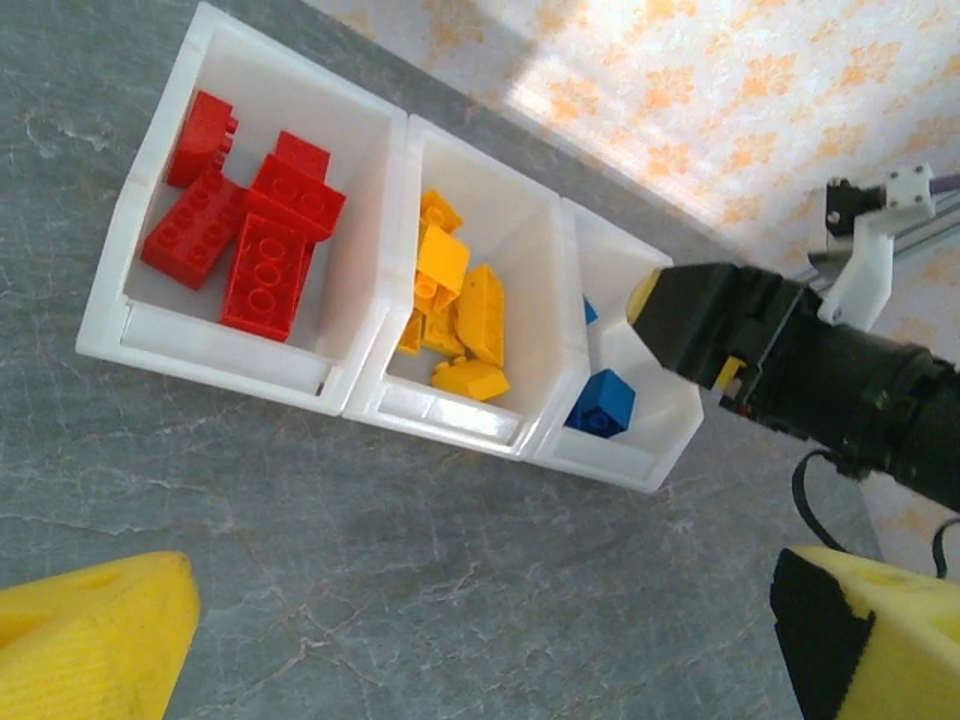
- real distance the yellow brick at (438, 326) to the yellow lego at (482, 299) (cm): 3.3
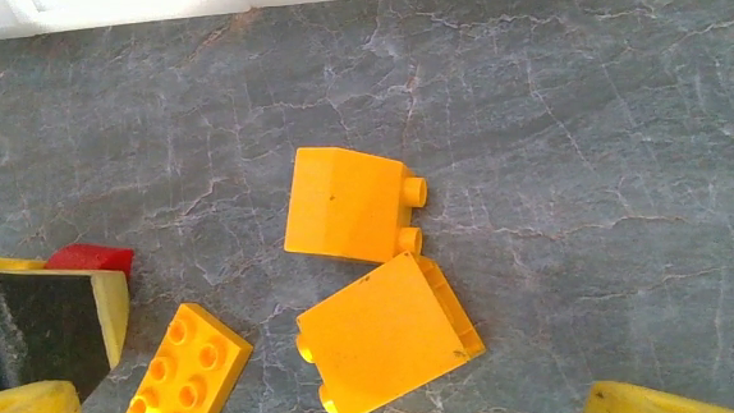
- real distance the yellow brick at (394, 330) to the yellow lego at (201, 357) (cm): 8.0
